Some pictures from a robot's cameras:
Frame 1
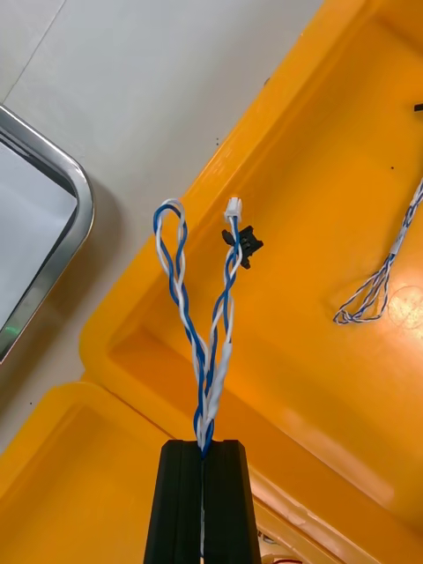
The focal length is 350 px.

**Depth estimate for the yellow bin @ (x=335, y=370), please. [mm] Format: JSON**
{"result_mm": 258}

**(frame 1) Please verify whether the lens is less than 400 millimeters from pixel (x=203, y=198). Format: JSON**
{"result": true}

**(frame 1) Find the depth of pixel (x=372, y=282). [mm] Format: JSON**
{"result_mm": 246}

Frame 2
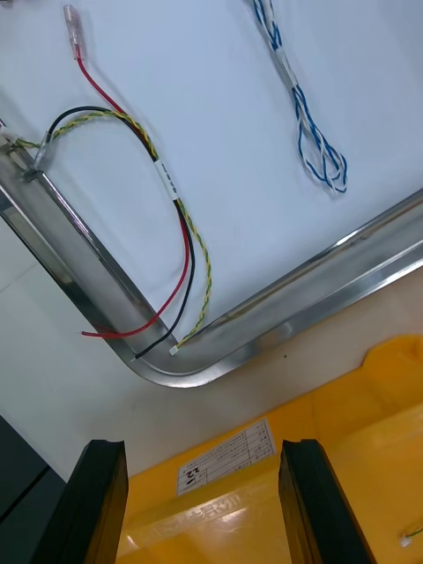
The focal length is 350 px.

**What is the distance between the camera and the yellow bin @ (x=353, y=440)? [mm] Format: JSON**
{"result_mm": 165}

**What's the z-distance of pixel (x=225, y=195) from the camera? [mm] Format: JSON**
{"result_mm": 196}

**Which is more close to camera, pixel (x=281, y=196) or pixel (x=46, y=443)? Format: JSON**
{"result": "pixel (x=281, y=196)"}

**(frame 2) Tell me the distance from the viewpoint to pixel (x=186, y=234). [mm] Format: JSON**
{"result_mm": 204}

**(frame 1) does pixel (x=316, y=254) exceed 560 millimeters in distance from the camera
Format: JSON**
{"result": false}

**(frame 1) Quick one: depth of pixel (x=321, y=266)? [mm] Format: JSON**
{"result_mm": 248}

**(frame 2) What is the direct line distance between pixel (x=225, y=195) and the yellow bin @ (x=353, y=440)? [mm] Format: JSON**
{"result_mm": 142}

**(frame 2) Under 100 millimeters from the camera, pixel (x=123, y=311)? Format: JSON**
{"result": false}

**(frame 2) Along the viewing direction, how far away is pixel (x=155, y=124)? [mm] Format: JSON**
{"result_mm": 188}

